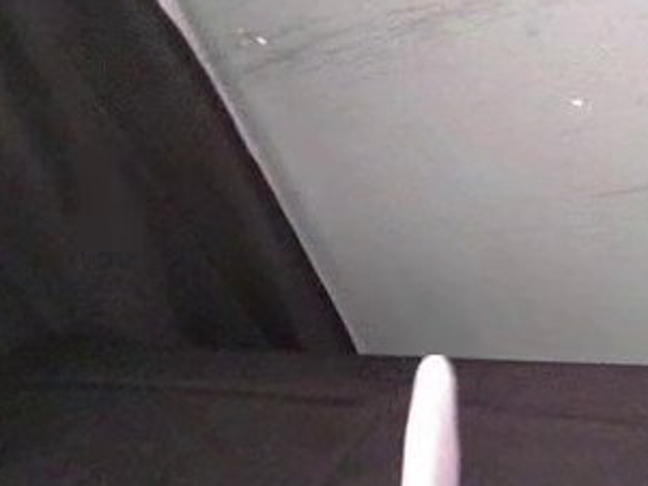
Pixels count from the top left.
For pixel column 261, row 482 versus pixel column 33, row 456, the deeper object is pixel column 33, row 456.
Checking pixel column 511, row 190 against pixel column 291, row 183, the farther from the camera turns out to be pixel column 291, row 183.
The distance from the camera to pixel column 50, row 342 is 93.3 centimeters.
Pixel column 524, row 164 is at a depth of 79.5 centimeters.
